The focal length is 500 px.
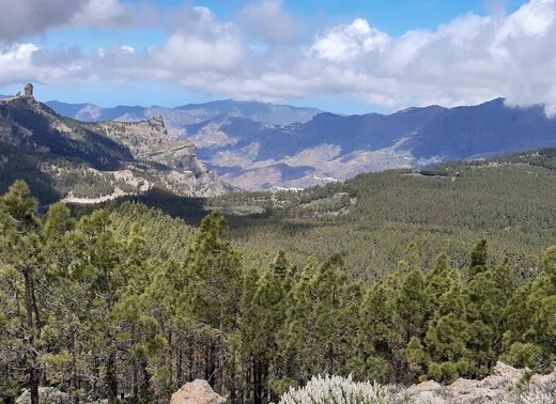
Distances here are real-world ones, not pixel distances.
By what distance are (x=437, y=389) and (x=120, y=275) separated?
16030 millimetres

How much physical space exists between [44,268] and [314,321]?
1686cm

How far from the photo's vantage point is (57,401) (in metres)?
28.7

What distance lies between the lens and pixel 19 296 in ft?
74.1

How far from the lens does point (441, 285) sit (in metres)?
34.4

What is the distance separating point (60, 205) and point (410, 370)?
24.5 m

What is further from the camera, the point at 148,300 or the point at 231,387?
the point at 231,387

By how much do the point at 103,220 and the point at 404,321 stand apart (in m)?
21.3

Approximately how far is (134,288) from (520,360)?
21.1m

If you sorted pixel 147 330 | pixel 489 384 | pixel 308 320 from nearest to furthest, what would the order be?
pixel 489 384 < pixel 147 330 < pixel 308 320

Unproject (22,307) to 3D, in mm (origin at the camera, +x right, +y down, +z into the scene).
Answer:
(-13906, 5755, 25574)

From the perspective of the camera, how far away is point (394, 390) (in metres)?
20.8

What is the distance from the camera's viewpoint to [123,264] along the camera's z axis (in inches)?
1007

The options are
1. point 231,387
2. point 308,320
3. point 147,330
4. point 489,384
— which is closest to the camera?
point 489,384

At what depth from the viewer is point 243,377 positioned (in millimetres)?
37950

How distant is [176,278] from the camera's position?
35.9 meters

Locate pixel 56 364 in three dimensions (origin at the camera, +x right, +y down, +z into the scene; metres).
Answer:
(-9.70, 7.14, 20.45)

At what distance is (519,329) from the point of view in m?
28.4

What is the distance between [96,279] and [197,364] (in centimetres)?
1812

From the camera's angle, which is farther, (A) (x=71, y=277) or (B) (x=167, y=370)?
(B) (x=167, y=370)

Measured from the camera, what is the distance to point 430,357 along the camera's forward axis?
29996 millimetres

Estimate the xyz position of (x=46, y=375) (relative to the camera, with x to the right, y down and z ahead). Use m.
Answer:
(-11.27, 8.48, 22.71)
